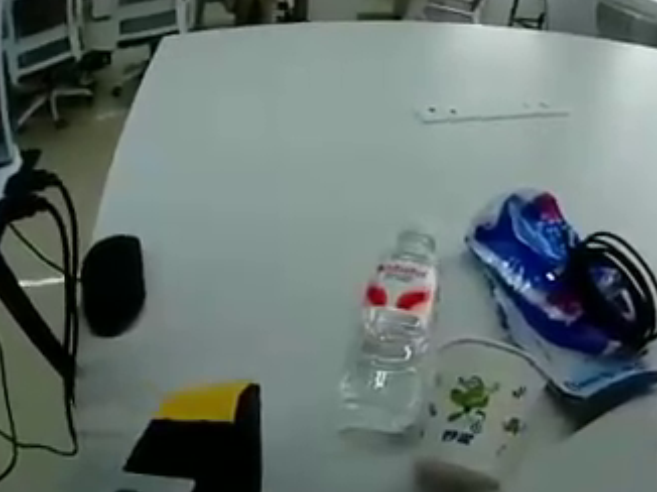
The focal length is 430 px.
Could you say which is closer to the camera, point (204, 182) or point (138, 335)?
point (138, 335)

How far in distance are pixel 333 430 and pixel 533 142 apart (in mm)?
491

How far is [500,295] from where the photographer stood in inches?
13.04

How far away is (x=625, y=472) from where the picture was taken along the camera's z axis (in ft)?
0.706

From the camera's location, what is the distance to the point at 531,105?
648 millimetres

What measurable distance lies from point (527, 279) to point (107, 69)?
11.921 feet

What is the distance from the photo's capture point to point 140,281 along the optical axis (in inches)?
13.87

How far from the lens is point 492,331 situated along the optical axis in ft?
1.054

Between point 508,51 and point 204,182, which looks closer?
point 204,182

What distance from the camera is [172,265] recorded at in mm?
385

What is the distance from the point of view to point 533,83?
0.740 meters

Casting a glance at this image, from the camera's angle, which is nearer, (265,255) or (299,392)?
(299,392)

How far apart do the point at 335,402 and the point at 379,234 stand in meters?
0.181

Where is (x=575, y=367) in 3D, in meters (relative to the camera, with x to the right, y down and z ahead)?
(0.180, 0.099, 0.274)

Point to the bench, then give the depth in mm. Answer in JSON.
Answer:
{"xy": [311, 152], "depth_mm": 524}

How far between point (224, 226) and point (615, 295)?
1.218ft

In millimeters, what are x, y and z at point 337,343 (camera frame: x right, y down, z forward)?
(4, 74, 322)

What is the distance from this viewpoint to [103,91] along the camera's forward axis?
2.653m
